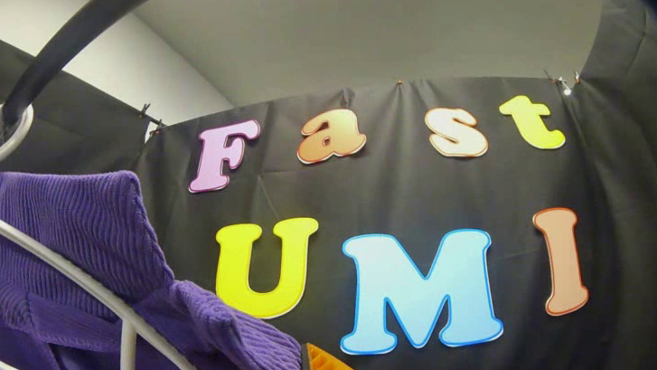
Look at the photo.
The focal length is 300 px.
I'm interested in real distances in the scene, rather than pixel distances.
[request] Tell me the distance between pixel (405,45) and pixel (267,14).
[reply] Approximately 121.0 cm.
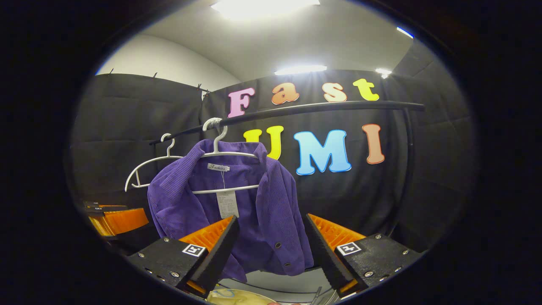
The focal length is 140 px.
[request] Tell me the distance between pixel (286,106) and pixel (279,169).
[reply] Approximately 85.2 cm.
